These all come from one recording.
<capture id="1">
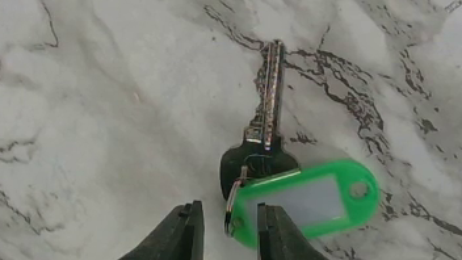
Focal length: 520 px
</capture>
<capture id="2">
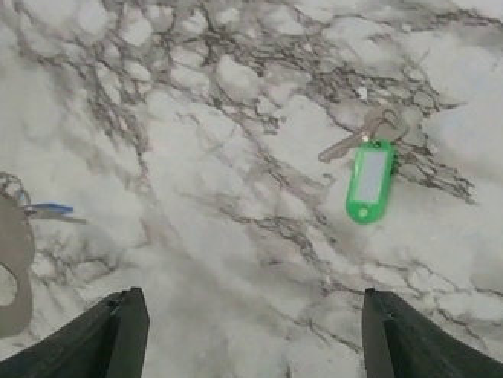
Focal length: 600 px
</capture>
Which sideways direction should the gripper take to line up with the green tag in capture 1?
Right.
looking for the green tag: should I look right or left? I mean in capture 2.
Right.
